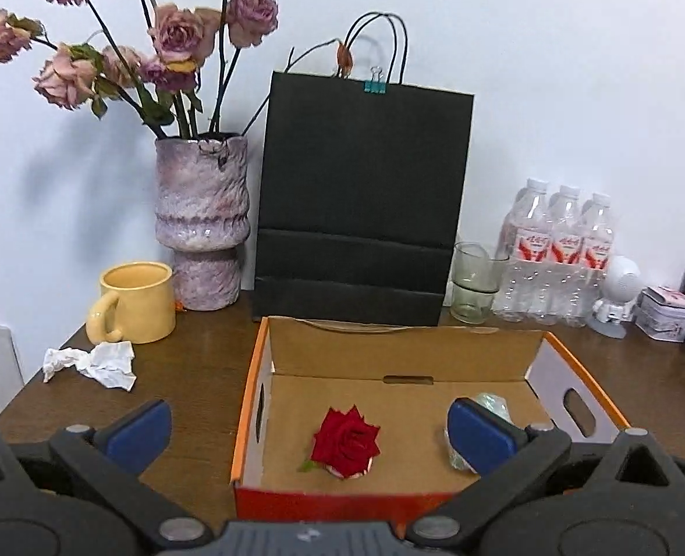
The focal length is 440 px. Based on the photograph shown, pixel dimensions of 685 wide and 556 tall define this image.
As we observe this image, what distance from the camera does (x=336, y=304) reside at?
584mm

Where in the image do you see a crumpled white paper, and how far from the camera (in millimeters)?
(95,363), 422 millimeters

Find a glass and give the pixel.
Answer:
(474, 282)

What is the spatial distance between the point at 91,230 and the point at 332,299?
449mm

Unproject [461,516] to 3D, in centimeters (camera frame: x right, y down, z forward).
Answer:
(2.1, 3.9, 6.3)

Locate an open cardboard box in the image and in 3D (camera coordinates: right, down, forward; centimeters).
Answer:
(406, 348), at (7.1, 7.7, 47.2)

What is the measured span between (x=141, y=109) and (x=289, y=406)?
0.40 metres

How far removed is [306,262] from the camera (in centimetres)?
56.6

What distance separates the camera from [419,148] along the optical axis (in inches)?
20.45

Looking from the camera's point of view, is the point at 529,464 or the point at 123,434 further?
the point at 123,434

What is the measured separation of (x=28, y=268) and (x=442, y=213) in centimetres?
75.7

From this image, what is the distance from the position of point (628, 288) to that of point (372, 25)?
23.12 inches

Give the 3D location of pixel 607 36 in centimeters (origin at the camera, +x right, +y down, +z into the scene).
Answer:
(45.1, -40.5, 54.6)

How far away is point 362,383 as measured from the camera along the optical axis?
47.6 cm

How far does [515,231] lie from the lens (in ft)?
2.07

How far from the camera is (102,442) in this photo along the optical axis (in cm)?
9.2

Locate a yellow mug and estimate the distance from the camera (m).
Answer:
[138, 303], 0.480 m

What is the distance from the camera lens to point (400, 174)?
531 millimetres

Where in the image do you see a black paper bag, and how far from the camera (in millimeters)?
[359,197], 542 millimeters

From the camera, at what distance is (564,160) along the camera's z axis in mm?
629

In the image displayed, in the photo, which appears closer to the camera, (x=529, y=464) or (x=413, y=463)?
(x=529, y=464)

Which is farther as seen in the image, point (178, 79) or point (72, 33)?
point (72, 33)
